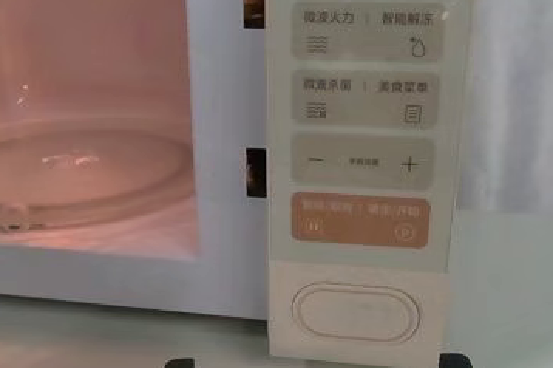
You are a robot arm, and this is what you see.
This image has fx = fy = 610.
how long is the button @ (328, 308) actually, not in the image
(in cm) 5.7 cm.
